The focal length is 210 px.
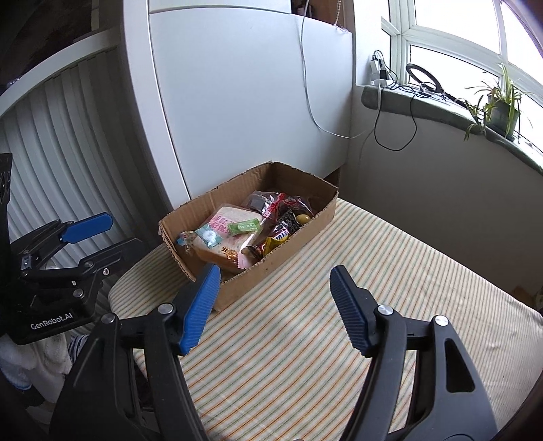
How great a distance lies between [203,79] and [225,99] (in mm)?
59

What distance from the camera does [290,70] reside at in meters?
0.389

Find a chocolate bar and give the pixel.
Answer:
(280, 234)

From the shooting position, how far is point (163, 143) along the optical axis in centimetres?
27.6

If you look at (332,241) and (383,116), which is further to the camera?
(383,116)

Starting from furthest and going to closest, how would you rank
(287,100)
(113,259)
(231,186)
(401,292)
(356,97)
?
(356,97) → (287,100) → (231,186) → (401,292) → (113,259)

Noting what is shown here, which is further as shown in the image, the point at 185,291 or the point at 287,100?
the point at 287,100

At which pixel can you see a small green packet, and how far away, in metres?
(243, 226), 0.304 metres

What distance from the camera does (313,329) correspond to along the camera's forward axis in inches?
8.78

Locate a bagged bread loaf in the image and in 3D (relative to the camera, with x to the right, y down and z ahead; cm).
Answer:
(227, 234), at (-6.5, 2.9, 29.4)

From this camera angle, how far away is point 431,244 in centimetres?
62.8

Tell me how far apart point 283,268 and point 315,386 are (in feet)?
0.568

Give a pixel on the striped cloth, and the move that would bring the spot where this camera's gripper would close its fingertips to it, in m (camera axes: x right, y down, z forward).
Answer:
[373, 271], offset (0.147, 0.048, 0.147)

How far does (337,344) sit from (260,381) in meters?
0.099

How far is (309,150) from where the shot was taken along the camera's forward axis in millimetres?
579

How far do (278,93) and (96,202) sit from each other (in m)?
0.465

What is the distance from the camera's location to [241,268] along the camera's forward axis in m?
0.259

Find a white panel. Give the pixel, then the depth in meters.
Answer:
[238, 119], 0.366 meters

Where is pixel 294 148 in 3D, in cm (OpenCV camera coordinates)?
(5.5, -17.3, 52.5)

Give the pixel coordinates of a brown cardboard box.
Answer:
(299, 244)

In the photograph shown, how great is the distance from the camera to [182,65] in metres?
0.238

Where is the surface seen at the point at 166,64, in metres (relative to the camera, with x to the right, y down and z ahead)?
(-0.158, -0.221, 0.219)

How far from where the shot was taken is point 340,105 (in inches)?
23.11
